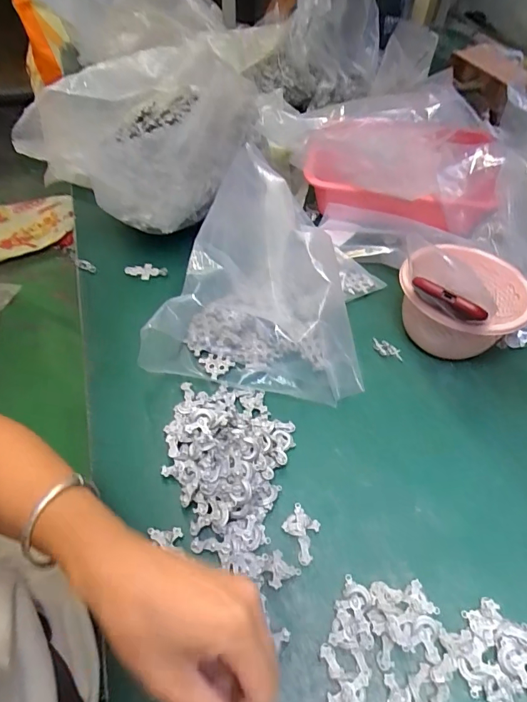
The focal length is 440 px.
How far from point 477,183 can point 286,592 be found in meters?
0.588

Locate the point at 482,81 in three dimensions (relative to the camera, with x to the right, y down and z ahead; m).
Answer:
(0.441, -0.545, 0.896)

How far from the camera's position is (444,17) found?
197.7 cm

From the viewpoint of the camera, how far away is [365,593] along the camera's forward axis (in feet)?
1.196

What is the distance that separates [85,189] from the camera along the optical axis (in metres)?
0.772

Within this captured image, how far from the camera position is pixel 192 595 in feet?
0.731

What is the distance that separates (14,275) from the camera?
178.0cm

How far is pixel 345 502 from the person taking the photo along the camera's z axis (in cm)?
43.2

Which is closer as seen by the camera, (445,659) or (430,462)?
(445,659)

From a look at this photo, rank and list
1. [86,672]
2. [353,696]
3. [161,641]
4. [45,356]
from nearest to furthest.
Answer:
[161,641], [353,696], [86,672], [45,356]

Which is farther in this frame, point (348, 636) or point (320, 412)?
point (320, 412)

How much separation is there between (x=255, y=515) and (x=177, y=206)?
43.2 cm

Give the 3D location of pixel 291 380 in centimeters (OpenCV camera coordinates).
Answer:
(3.2, 3.4, 51.1)

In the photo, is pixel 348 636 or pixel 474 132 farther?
pixel 474 132

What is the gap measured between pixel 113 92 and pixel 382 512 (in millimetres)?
614

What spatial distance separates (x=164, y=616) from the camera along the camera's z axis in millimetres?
214

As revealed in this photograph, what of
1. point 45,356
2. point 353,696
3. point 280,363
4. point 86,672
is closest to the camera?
point 353,696

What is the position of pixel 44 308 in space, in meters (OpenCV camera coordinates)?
(-0.810, -0.159, 1.645)

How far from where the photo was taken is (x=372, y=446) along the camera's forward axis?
1.565 ft

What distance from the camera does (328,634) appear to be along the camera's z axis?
35.0 centimetres

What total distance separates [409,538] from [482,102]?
93.9 centimetres

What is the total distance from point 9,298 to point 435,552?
1.715 meters

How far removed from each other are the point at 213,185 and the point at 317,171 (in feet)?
0.617
